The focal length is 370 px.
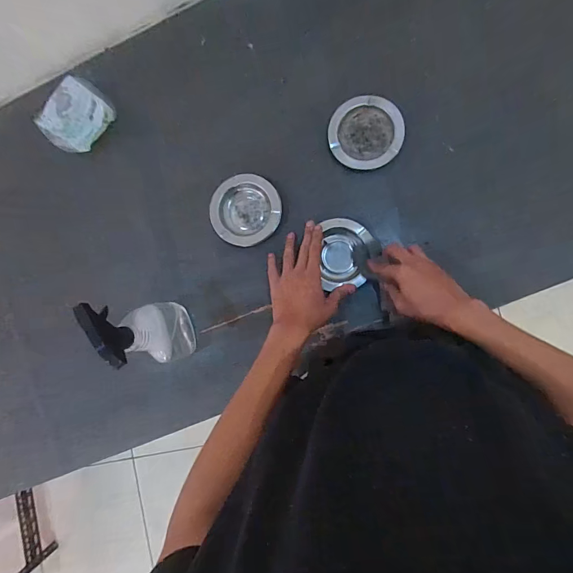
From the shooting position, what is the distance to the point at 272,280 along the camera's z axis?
1.897ft

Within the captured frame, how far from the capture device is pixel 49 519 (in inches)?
54.65

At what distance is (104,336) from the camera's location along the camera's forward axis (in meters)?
0.44

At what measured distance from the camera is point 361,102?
0.61 metres

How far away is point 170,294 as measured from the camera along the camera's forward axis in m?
0.64

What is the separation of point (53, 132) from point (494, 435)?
0.79 meters

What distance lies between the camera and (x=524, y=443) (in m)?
0.36

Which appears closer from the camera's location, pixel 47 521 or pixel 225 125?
pixel 225 125

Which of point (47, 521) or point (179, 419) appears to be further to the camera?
point (47, 521)

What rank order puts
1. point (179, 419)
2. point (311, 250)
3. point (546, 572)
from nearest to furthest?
point (546, 572) → point (311, 250) → point (179, 419)

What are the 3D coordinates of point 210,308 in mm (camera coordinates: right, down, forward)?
(-135, 39, 649)

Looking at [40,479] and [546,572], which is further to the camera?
[40,479]

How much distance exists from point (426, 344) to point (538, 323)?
1.07 m

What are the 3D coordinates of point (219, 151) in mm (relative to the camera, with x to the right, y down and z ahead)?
(-126, -252, 684)

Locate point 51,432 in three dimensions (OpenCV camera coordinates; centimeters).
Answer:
(-42.6, 26.5, 66.4)

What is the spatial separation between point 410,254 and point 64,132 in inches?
23.94

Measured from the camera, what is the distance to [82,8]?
666 millimetres

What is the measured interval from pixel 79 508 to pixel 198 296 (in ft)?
4.38

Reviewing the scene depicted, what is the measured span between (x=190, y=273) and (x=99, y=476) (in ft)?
4.11

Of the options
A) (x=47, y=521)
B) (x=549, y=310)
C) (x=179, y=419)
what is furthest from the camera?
(x=47, y=521)

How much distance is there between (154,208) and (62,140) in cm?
18.7

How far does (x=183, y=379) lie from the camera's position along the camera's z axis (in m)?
0.64

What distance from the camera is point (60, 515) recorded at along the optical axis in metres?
1.41
